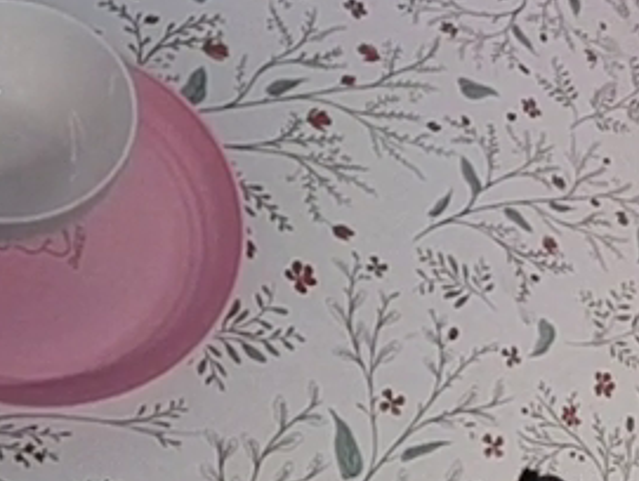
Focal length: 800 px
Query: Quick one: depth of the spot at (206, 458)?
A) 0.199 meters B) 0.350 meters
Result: B)
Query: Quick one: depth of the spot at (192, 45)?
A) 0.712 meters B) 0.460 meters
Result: B)
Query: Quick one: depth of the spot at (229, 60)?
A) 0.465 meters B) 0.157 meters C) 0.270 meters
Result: A)
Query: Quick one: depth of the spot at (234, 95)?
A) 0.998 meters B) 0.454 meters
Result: B)
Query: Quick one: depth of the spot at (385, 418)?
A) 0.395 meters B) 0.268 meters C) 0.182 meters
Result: A)
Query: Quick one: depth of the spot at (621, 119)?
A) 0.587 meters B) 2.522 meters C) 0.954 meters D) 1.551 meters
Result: A)
